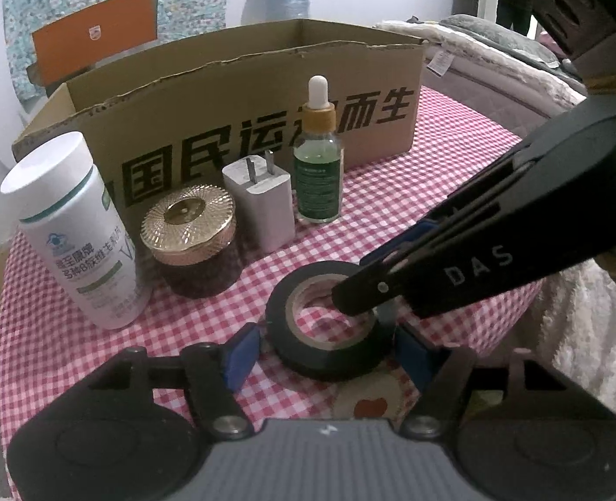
The camera sees the spot at pixel (461, 369) at a depth of 80mm.
The camera sees the spot at pixel (530, 88) at a depth of 464mm.
The z-distance from the camera to the spot at pixel (499, 97) is 547mm.
Checking the spot at pixel (208, 54) against the spot at pixel (293, 17), the one with less depth is the spot at pixel (208, 54).
The z-distance from the camera to the spot at pixel (431, 222) is 150mm.
The distance from the camera to the spot at pixel (82, 402) is 57mm.
As the crow flies, the spot at pixel (499, 97) to the spot at pixel (82, 402) is 760mm.
